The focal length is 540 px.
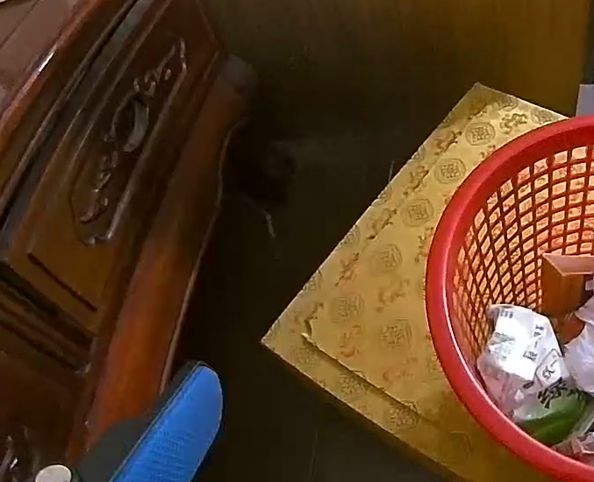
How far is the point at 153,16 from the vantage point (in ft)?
1.428

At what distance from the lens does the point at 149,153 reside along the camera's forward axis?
45.8cm

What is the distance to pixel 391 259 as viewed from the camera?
1.524 feet

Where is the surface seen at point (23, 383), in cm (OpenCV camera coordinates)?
(-19.0, 9.4, 32.4)

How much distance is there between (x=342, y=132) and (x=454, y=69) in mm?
197

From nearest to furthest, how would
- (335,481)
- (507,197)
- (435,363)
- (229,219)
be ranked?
(507,197) < (435,363) < (335,481) < (229,219)

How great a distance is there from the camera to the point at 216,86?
0.553 m

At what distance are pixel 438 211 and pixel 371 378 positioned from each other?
0.165 metres

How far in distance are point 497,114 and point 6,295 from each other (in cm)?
47.6

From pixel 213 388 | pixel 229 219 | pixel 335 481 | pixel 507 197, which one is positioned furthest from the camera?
pixel 229 219

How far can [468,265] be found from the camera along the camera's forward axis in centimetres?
28.3

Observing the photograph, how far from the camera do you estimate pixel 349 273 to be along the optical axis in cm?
47.0

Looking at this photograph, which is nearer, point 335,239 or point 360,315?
point 360,315

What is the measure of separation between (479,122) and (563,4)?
16.9 centimetres

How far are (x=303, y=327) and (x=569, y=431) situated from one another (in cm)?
24.1

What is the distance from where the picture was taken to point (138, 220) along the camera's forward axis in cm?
44.9

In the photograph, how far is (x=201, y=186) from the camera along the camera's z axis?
0.526 m

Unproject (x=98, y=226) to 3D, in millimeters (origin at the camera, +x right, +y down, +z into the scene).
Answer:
(-155, -9, 401)

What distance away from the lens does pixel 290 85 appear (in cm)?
70.1

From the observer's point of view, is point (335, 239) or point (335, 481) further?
point (335, 239)

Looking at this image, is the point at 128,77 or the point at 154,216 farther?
the point at 154,216

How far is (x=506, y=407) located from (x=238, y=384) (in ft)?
1.385

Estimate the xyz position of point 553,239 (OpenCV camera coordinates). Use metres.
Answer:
(0.168, 0.000, 0.329)
